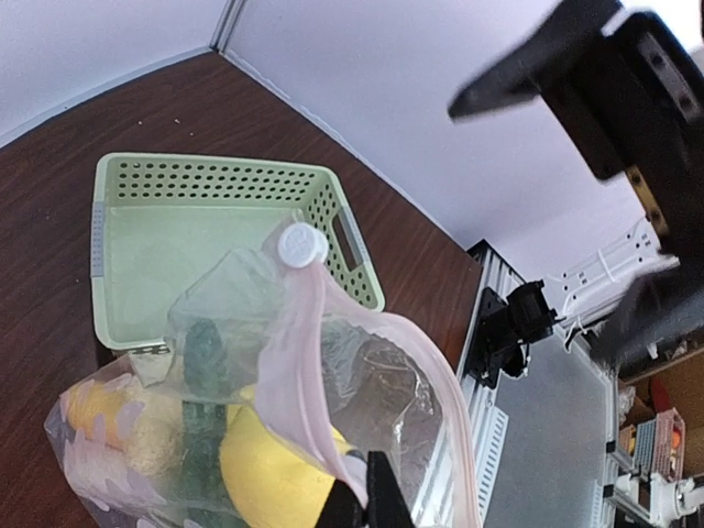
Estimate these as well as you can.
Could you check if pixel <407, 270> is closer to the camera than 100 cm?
Yes

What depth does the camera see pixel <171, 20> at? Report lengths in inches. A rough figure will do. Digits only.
19

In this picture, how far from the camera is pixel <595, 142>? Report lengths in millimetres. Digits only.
137

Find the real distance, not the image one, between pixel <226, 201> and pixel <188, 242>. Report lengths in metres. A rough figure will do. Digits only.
0.08

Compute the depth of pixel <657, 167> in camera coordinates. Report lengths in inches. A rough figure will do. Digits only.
5

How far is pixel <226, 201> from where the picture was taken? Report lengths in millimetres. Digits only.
449

